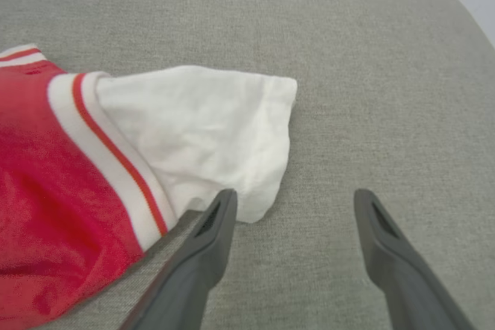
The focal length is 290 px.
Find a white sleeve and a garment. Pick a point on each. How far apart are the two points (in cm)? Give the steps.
White sleeve: pixel (199, 116), depth ≈ 13.0 cm
Garment: pixel (41, 203), depth ≈ 11.6 cm
Gap across the image ≈ 7.2 cm
Depth gap = 13.0 - 11.6 = 1.4 cm
Straight-line distance = sqrt(gap across the image^2 + depth gap^2) = sqrt(7.2^2 + 1.4^2) = 7.3 cm
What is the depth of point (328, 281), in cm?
15.2
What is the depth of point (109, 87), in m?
0.119
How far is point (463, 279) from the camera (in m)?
0.167
